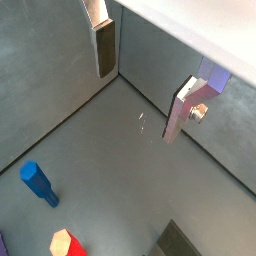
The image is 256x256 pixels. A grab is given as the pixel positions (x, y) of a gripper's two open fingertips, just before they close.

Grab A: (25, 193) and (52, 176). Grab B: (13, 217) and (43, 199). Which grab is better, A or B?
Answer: A

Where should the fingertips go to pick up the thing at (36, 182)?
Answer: [[25, 198], [50, 167]]

